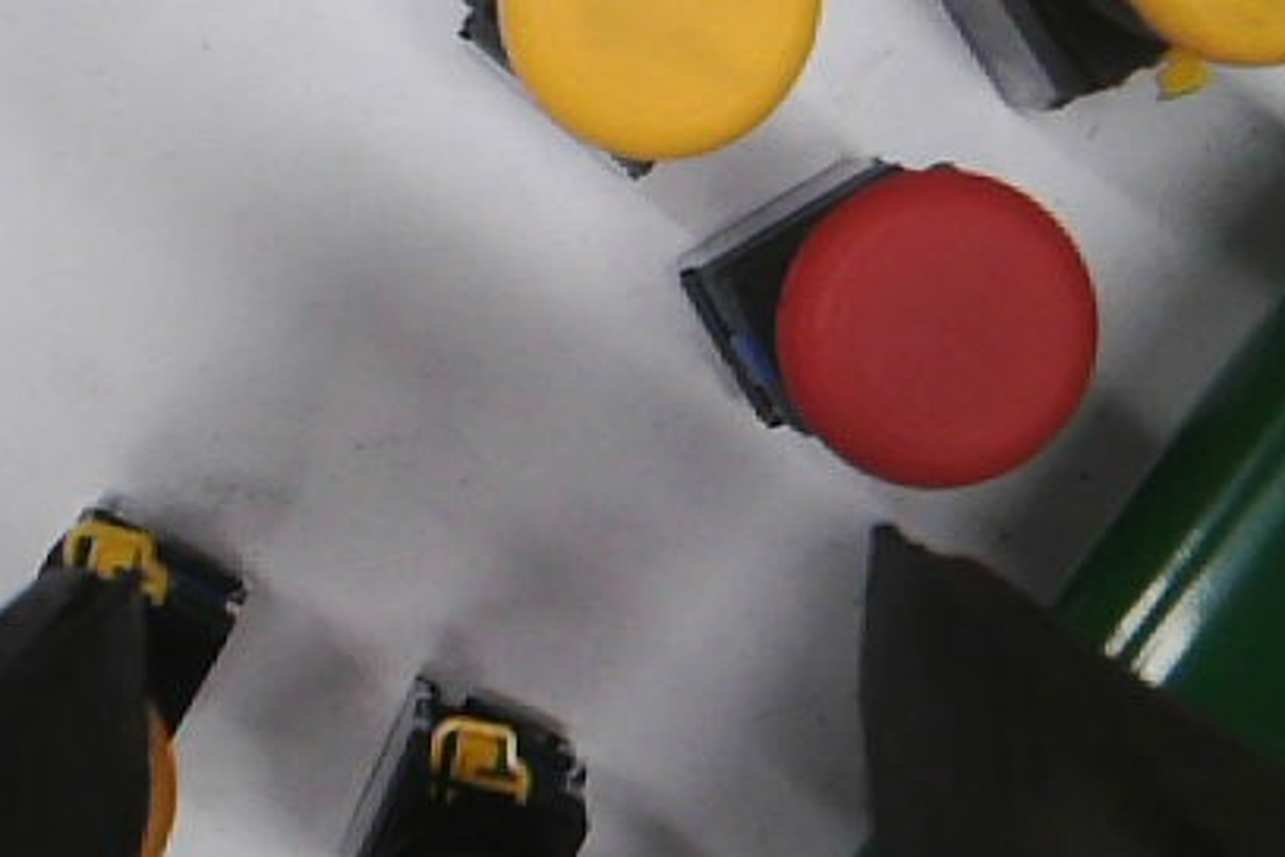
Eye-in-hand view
Question: Could you tell me the width of the red button at pixel [936, 300] (centimetres)?
Answer: 3.8 cm.

Question: I'd like the distance from the camera to the red button at pixel [936, 300]. Use centimetres.
Answer: 18.6 cm.

